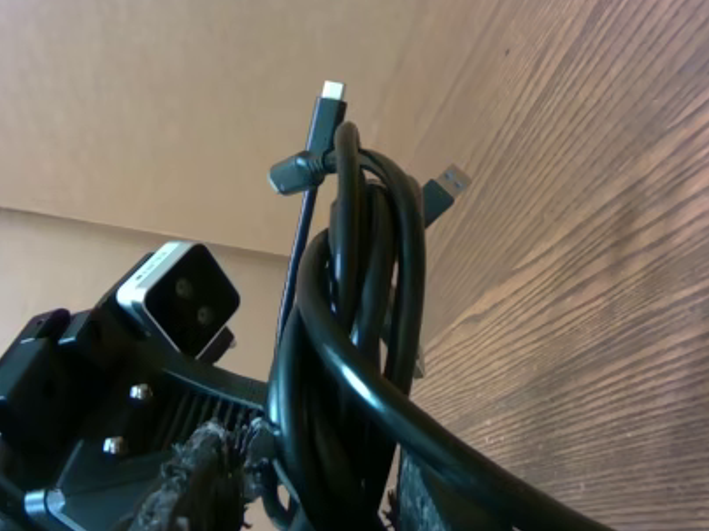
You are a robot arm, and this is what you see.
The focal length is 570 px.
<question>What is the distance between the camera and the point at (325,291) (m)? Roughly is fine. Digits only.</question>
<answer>0.10</answer>
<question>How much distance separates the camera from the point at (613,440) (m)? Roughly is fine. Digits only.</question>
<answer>0.27</answer>
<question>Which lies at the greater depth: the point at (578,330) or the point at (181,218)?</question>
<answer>point at (181,218)</answer>
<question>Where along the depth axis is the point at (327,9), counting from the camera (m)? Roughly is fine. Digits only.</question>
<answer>0.64</answer>
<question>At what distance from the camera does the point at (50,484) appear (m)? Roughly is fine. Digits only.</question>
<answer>0.17</answer>
